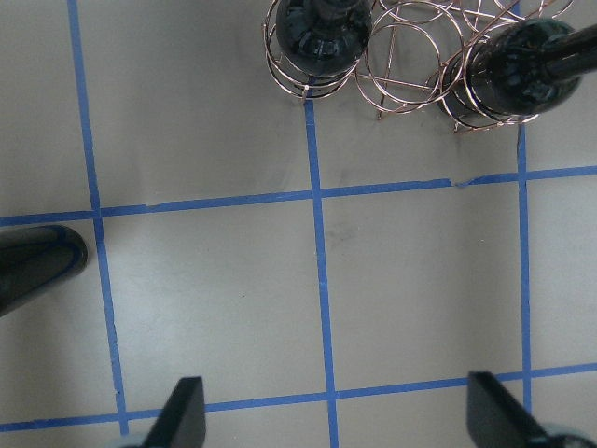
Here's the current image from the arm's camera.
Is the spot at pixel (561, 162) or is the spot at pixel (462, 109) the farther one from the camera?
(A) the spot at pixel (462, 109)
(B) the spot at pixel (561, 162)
(B)
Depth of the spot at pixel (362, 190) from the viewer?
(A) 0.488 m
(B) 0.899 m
(A)
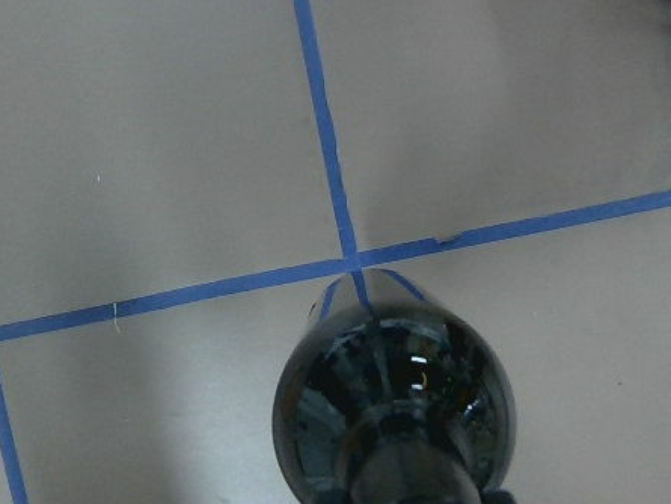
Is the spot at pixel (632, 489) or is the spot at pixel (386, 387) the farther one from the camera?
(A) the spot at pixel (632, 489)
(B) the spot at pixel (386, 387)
(A)
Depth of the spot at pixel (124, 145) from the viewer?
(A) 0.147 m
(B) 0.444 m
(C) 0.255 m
(B)
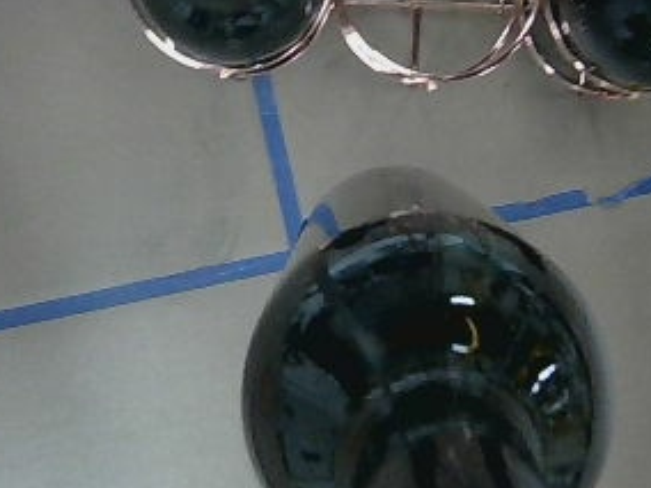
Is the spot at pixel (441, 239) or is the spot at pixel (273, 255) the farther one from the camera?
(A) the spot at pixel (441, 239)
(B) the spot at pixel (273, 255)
(B)
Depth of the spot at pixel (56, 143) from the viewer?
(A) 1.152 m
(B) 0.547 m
(B)
